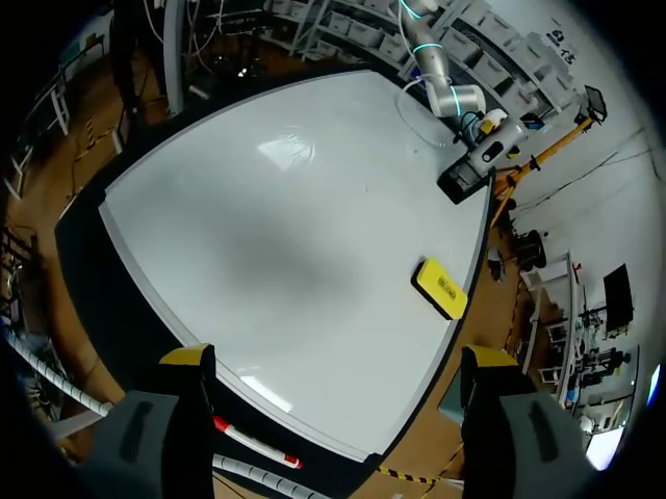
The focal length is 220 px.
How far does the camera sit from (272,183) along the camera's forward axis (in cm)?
29.7

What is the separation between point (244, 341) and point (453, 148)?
71.7cm

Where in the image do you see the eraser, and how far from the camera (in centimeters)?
[440,288], 31.3 centimeters

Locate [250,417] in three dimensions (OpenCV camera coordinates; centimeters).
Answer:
(-10.3, 19.0, 18.8)

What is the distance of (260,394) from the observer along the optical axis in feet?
0.667

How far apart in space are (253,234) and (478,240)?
1.528 ft

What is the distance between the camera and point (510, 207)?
5.381 feet

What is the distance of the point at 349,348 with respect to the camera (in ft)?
0.851

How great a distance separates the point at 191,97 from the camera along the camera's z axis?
2.751ft

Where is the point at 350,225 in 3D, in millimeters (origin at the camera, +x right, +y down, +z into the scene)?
(17, -43, 320)

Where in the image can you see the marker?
(255, 444)

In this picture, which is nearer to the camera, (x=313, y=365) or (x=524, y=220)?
(x=313, y=365)

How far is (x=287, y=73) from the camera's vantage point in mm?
419

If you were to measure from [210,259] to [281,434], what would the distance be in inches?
9.10

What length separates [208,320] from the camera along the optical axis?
211 mm

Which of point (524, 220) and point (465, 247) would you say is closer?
point (465, 247)

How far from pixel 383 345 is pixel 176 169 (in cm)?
39.8

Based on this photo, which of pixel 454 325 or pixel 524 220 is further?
pixel 524 220

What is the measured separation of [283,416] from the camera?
0.202 meters
